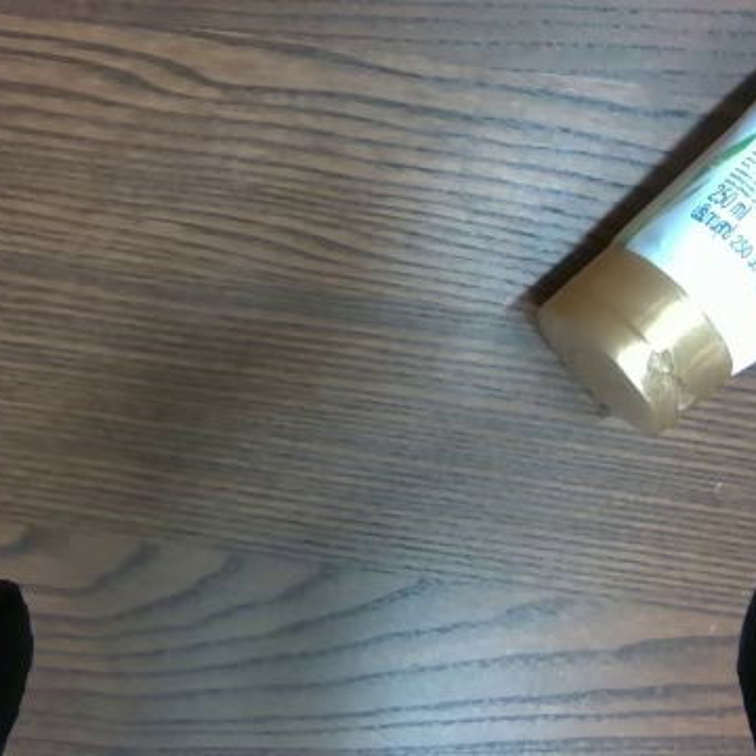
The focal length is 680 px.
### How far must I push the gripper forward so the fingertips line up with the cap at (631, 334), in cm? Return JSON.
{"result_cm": 8.8}

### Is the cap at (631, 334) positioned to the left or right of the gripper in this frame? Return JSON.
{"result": "right"}

